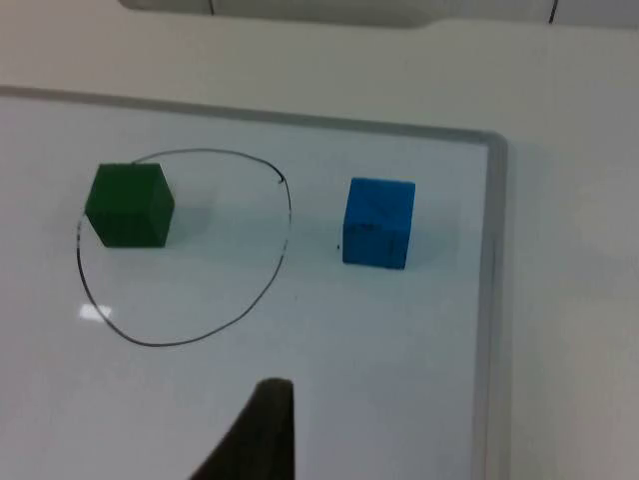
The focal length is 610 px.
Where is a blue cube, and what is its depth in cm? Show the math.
Position in the image: (378, 223)
Opposite edges: (373, 266), (382, 179)
Size in the image = √((382 - 373)² + (266 - 179)²) = 87 px
Actual size ≈ 6.6 cm
Depth = focal length · actual size / size in the image = 610 · 6.6 / 87 = 46.3 cm
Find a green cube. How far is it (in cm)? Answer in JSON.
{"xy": [130, 204], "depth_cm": 45.5}
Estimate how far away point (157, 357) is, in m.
0.43
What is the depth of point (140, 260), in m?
0.49
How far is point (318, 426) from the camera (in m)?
0.40
